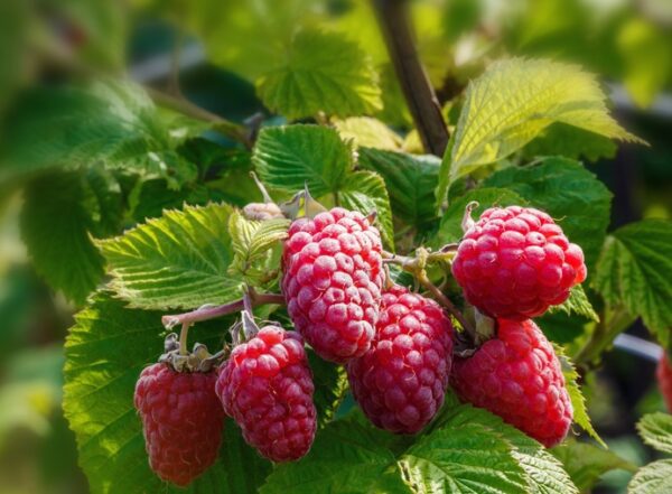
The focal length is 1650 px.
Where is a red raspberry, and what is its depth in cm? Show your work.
Location: (334, 281)
Edge pixels: (329, 211), (338, 362)
Apparent span = √((338 − 329)² + (362 − 211)²) = 151 px
Real span ≈ 2.5 cm
Distance = focal length × real span / apparent span = 1650 × 2.5 / 151 = 27.3 cm
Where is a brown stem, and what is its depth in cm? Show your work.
Location: (220, 309)
Edge pixels: (161, 323), (282, 296)
Apparent span = √((282 − 161)² + (323 − 296)²) = 124 px
Real span ≈ 2.1 cm
Distance = focal length × real span / apparent span = 1650 × 2.1 / 124 = 27.9 cm
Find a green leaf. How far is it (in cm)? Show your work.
Location: (522, 112)
Edge pixels: (444, 155), (596, 83)
Apparent span = √((596 − 444)² + (155 − 83)²) = 168 px
Real span ≈ 3.2 cm
Distance = focal length × real span / apparent span = 1650 × 3.2 / 168 = 31.4 cm
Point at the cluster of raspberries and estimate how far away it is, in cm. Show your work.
Location: (378, 344)
Edge pixels: (142, 415), (582, 277)
Apparent span = √((582 − 142)² + (415 − 277)²) = 461 px
Real span ≈ 7.6 cm
Distance = focal length × real span / apparent span = 1650 × 7.6 / 461 = 27.2 cm
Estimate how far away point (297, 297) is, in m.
0.267
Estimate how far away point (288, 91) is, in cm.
38.1
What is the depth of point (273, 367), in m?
0.263
